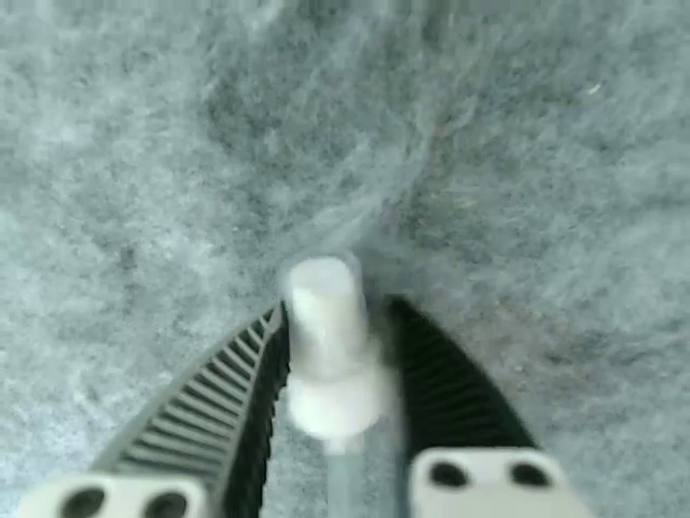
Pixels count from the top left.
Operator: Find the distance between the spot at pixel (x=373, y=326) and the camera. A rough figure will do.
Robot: about 12 cm
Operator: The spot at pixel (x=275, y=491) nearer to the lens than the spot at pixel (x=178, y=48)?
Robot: no
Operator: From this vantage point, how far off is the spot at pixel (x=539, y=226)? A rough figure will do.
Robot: about 11 cm
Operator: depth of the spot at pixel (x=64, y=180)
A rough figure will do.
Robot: about 10 cm
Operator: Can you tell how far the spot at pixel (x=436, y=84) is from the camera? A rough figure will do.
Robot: about 10 cm
